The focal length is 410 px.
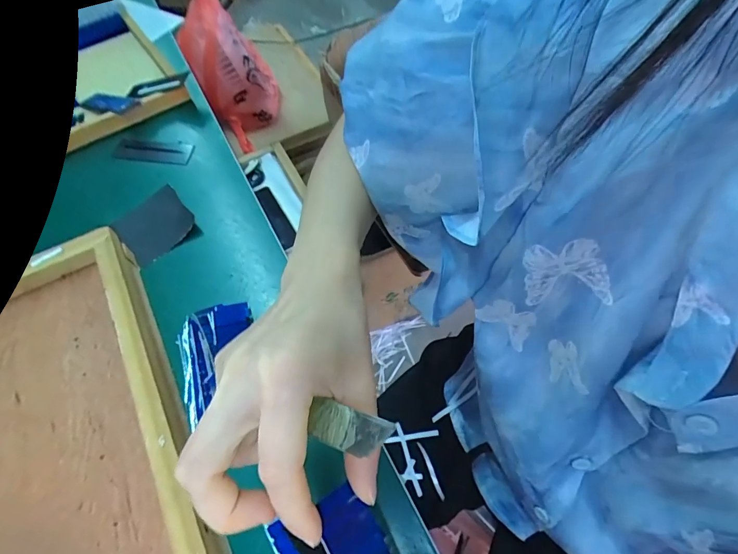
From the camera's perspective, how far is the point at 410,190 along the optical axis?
254mm

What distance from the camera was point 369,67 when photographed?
24.2 cm

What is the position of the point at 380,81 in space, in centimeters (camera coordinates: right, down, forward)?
(0.7, -11.0, 23.3)

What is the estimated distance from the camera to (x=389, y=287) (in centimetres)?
94.3

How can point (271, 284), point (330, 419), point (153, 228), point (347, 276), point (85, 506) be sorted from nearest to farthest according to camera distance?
point (330, 419)
point (347, 276)
point (85, 506)
point (271, 284)
point (153, 228)

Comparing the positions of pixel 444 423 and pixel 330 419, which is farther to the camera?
pixel 444 423

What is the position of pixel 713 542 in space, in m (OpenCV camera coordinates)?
(0.182, 0.140, 0.219)

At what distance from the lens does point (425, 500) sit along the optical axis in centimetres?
45.4

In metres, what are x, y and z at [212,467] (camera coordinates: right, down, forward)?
(-0.064, 0.078, 0.169)

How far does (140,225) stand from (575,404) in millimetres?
401

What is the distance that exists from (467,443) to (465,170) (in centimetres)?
32.1

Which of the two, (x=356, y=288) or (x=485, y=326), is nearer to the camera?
(x=356, y=288)

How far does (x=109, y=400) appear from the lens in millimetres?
298

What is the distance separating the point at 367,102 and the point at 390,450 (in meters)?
0.37

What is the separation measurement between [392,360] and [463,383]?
2.090 feet

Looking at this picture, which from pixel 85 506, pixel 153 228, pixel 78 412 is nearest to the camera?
pixel 85 506

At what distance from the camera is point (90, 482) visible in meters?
0.27

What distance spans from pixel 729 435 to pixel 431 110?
0.21 meters

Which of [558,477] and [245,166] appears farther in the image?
[245,166]

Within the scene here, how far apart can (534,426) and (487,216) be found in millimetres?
163

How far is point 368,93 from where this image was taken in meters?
0.25

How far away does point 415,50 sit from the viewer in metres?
0.21

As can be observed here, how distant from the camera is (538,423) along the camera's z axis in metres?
0.28
